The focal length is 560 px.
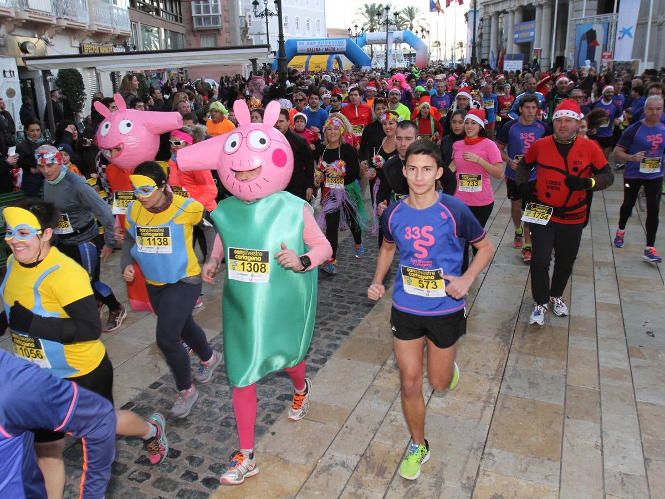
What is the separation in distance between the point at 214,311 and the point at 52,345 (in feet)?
11.2

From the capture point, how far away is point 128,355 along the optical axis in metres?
5.49

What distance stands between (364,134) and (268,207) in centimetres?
470

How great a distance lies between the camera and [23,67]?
19.8 m

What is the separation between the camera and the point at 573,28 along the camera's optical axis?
37.2 m

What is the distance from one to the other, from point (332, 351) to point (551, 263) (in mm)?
4024

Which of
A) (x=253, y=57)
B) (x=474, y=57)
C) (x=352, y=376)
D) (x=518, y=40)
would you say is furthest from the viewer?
(x=518, y=40)

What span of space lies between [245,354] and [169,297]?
951 millimetres

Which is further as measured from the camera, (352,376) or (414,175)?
(352,376)

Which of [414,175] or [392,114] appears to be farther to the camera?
[392,114]

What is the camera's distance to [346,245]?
8865 mm

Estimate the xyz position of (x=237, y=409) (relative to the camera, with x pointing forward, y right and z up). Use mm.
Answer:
(3636, -615, -1035)

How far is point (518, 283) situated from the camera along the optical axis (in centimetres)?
705

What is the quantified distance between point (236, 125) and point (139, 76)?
1320 cm

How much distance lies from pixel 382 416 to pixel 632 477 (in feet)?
5.59

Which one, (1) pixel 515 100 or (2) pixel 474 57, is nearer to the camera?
(1) pixel 515 100

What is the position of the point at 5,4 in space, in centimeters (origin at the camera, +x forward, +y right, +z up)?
(1749, -1026, 769)

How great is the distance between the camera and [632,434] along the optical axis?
13.4 ft

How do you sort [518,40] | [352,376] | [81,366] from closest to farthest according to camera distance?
1. [81,366]
2. [352,376]
3. [518,40]

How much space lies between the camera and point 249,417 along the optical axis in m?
3.64

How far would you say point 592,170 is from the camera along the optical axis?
5.52 meters

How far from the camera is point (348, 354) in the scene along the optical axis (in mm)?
5386

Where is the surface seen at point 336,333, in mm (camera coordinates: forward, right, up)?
(5845, 36, -871)
